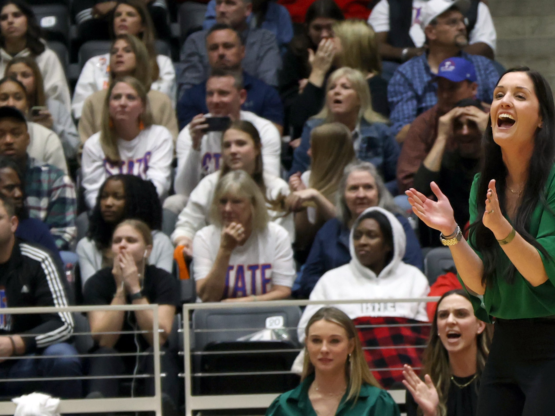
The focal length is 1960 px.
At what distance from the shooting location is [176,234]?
11.0m

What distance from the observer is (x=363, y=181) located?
10267 mm

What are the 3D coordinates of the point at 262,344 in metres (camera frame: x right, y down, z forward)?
(-0.07, 0.63, 9.03)

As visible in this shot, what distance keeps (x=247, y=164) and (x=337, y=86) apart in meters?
1.03

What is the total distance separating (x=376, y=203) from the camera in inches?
406

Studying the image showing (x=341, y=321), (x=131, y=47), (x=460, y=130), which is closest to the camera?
(x=341, y=321)

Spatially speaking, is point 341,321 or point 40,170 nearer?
point 341,321

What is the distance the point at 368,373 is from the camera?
8126mm

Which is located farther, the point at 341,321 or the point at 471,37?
the point at 471,37

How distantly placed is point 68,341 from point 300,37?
5298mm

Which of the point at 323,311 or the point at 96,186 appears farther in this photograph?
the point at 96,186

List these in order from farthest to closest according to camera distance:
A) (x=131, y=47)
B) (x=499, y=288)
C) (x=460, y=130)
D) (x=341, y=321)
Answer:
(x=131, y=47) > (x=460, y=130) > (x=341, y=321) > (x=499, y=288)

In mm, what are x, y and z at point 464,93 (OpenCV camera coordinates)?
(1095, -671, 11472)

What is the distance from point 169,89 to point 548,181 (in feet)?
30.6

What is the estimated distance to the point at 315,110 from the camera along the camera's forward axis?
13.0 metres

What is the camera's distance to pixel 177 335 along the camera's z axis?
9694mm

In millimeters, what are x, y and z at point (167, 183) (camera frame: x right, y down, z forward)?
(-677, -149, 11982)

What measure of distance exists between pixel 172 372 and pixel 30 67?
13.8ft

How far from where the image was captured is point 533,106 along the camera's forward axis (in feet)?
15.0

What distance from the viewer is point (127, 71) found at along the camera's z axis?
513 inches

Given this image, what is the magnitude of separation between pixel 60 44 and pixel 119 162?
3213 millimetres

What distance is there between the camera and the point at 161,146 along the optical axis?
12.2 meters

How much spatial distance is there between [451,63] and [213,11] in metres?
3.60
